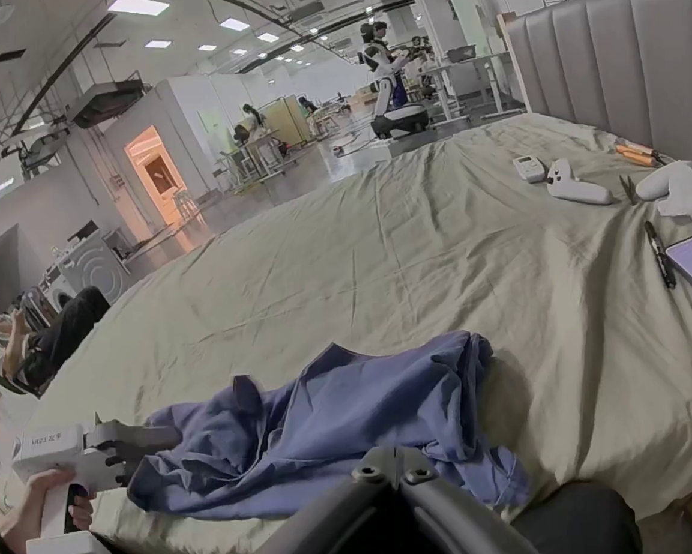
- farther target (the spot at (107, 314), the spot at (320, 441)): The spot at (107, 314).
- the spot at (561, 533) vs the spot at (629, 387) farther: The spot at (629, 387).
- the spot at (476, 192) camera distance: 25 inches.
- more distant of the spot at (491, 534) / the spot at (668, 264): The spot at (668, 264).
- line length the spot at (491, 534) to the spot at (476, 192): 26 inches.
